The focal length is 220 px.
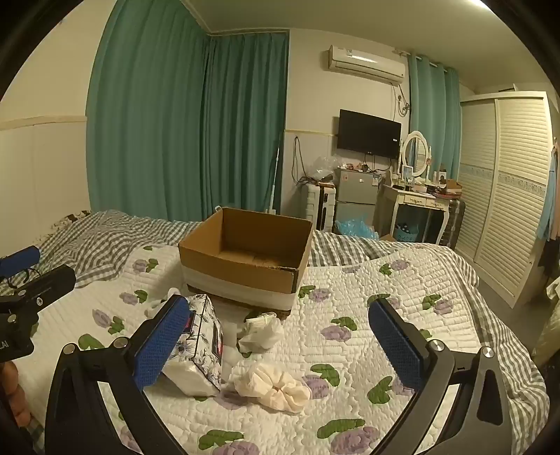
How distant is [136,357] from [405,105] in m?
2.79

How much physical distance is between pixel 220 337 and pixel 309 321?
16.4cm

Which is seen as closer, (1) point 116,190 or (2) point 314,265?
(2) point 314,265

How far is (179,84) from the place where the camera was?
1383 millimetres

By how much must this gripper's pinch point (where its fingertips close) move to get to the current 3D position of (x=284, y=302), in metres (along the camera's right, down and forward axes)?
(0.007, 0.075, 0.217)

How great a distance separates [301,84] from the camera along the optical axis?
6.121ft

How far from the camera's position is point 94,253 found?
15.00 inches

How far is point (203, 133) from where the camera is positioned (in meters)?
2.03

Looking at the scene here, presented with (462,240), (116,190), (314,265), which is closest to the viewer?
(314,265)

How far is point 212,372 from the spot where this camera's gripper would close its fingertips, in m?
0.16

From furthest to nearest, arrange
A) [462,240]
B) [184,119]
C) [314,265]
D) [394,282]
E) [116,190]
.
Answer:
[462,240] > [184,119] > [116,190] > [314,265] > [394,282]

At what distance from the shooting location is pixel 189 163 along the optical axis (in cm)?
191.5

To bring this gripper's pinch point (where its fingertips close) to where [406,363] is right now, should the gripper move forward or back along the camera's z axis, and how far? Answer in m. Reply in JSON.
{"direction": "back", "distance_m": 0.068}

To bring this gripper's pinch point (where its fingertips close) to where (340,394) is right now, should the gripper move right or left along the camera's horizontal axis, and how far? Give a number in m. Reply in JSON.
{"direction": "right", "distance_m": 0.077}

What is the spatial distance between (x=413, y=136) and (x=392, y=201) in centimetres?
85.0

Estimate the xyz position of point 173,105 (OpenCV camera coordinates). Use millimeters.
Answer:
(-879, -1076, 1404)

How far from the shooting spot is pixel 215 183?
7.509 feet

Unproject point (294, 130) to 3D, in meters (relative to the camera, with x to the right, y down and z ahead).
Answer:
(0.161, -1.085, 2.052)

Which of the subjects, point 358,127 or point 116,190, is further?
point 358,127

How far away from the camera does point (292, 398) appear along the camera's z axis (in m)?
0.20

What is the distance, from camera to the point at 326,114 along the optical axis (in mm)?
1960

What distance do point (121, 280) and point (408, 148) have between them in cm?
261.6

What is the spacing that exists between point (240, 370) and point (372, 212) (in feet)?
6.44

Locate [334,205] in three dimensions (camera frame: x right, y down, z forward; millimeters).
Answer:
(497, -262, 1897)

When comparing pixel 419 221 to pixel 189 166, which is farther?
pixel 419 221

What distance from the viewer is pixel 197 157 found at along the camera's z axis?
207.5cm

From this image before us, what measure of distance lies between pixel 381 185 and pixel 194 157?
1991 millimetres
